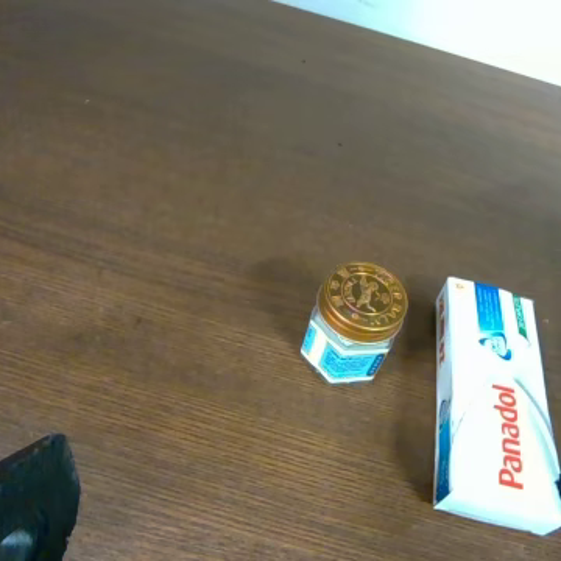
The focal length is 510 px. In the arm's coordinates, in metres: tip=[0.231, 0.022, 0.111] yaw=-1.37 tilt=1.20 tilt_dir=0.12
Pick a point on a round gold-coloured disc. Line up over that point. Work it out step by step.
Round gold-coloured disc: at (363, 295)
Going straight down, the gripper lands: below the image
Error right in the image ≈ 0.033 m
Error up in the image ≈ 0.107 m
Image right, in the arm's axes = (cos(yaw), sin(yaw)) = (cos(-1.37), sin(-1.37)) = (0.199, -0.980)
Image up, in the arm's axes = (-sin(yaw), cos(yaw)) = (0.980, 0.199)
Move = error right · image right + error up · image up = 0.033 · (0.199, -0.980) + 0.107 · (0.980, 0.199) = (0.111, -0.011) m
New position = tip + move = (0.231, 0.022) + (0.111, -0.011) = (0.342, 0.011) m
Length of the move = √(0.111² + (-0.011)²) = 0.112 m
Lined up before the move (within 0.02 m)? 0.112 ≥ 0.02, so no
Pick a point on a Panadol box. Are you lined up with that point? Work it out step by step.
Panadol box: at (496, 446)
Going straight down, the gripper lands: below the image
Error right in the image ≈ 0.096 m
Error up in the image ≈ 0.053 m
Image right, in the arm's axes = (cos(yaw), sin(yaw)) = (cos(-1.37), sin(-1.37)) = (0.199, -0.980)
Image up, in the arm's axes = (-sin(yaw), cos(yaw)) = (0.980, 0.199)
Move = error right · image right + error up · image up = 0.096 · (0.199, -0.980) + 0.053 · (0.980, 0.199) = (0.071, -0.084) m
New position = tip + move = (0.231, 0.022) + (0.071, -0.084) = (0.302, -0.062) m
Length of the move = √(0.071² + (-0.084)²) = 0.110 m
Lined up (within 0.02 m)? 0.110 ≥ 0.02, so no
